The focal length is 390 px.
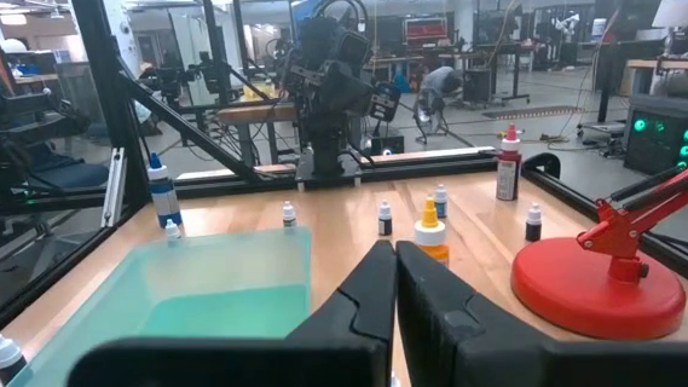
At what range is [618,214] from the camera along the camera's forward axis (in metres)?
0.335

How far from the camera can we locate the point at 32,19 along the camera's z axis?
3440 millimetres

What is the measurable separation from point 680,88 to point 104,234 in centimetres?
453.7

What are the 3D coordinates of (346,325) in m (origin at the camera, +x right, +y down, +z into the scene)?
(0.000, 0.021, 0.061)

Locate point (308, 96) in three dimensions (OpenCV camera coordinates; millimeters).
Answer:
(-52, -146, 595)

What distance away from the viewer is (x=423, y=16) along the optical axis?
4469mm

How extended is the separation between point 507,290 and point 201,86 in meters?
2.507

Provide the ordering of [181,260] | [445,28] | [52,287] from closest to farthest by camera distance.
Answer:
[181,260], [52,287], [445,28]

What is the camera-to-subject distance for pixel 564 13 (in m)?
4.442

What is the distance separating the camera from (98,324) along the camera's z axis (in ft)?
1.101

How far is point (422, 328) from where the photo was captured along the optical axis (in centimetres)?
8.1

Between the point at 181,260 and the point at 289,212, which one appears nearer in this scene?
the point at 181,260

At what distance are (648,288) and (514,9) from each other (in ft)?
16.362

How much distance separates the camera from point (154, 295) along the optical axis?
431 mm

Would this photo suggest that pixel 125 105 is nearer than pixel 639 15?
Yes

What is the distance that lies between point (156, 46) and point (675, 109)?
14.081 feet

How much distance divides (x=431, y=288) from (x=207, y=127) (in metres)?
2.200

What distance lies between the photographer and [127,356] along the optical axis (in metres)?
0.036

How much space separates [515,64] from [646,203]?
4950mm

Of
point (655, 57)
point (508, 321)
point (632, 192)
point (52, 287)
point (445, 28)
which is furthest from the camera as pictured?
point (445, 28)

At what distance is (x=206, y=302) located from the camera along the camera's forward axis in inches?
16.82

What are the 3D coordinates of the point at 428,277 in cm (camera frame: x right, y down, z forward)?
(1.7, 1.7, 8.0)

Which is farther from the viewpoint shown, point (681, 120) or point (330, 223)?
point (681, 120)
